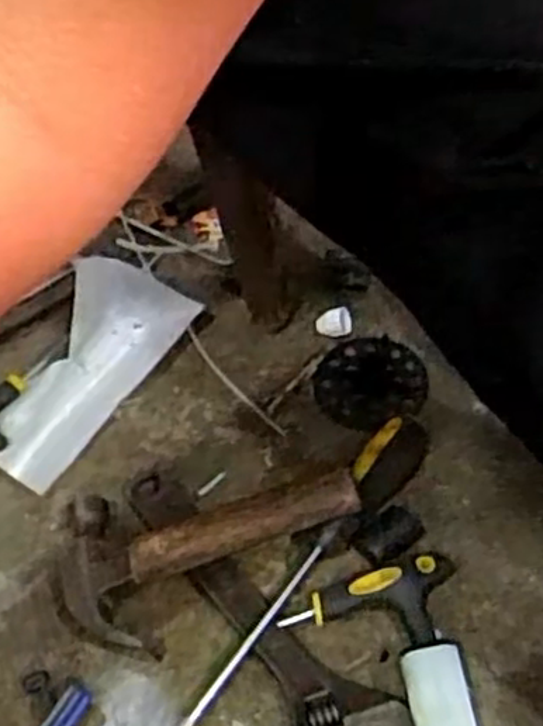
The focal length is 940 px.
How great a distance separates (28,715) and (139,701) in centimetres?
6.0

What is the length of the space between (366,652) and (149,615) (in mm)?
126

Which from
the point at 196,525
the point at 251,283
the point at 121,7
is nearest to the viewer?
the point at 121,7

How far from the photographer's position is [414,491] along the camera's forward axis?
0.575 metres

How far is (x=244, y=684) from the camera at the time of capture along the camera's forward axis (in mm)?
513

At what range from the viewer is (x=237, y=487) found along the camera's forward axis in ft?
1.943

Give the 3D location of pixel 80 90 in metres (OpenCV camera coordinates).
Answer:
(-0.039, -0.056, 0.202)

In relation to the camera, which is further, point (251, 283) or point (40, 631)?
point (251, 283)

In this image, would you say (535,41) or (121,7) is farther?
(535,41)

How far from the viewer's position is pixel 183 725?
501mm

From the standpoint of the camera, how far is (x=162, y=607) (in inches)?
21.45

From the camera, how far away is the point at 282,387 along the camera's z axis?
2.081ft

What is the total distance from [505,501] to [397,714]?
0.155 m

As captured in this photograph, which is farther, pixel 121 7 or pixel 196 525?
pixel 196 525

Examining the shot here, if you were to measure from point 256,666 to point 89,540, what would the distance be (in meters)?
0.121

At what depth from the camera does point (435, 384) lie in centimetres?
62.7

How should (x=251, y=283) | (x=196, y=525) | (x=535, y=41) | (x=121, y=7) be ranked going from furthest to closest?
(x=251, y=283) → (x=196, y=525) → (x=535, y=41) → (x=121, y=7)

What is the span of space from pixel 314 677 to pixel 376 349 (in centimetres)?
23.2

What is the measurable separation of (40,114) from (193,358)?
45.5 centimetres

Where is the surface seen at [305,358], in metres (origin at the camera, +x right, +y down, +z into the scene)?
(0.025, -0.003, 0.650)

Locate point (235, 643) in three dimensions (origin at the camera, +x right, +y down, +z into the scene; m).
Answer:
(-0.019, 0.156, 0.524)

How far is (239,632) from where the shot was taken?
0.527m

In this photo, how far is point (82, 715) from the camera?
19.81 inches
